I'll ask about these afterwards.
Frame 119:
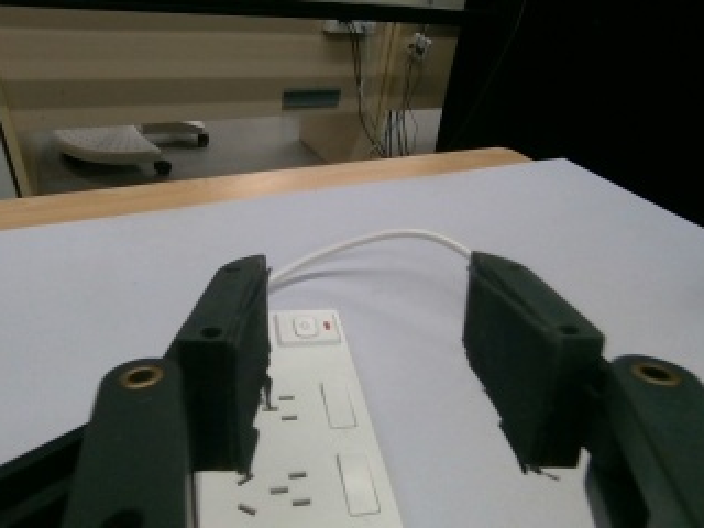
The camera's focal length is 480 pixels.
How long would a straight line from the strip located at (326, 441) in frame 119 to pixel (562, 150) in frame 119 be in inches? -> 49.1 inches
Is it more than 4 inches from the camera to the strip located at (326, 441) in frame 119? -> yes
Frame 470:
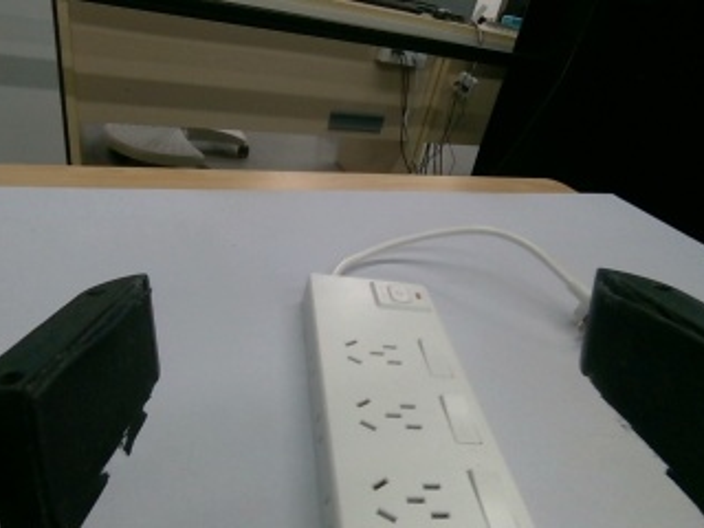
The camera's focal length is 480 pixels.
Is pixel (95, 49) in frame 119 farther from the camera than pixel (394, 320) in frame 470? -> yes
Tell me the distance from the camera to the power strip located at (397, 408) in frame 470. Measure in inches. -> 9.5 inches
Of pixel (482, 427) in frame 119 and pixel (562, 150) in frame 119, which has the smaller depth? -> pixel (482, 427) in frame 119
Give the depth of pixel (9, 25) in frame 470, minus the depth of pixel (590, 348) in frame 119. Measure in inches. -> 39.5 inches
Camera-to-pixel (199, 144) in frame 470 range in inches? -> 79.7 inches
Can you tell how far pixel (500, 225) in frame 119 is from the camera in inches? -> 19.8 inches
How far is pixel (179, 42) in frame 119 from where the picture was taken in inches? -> 50.5 inches
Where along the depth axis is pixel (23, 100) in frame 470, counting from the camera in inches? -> 45.9 inches
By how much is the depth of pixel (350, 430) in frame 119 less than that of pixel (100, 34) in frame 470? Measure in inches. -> 37.4 inches
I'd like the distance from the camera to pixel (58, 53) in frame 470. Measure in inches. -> 45.3 inches
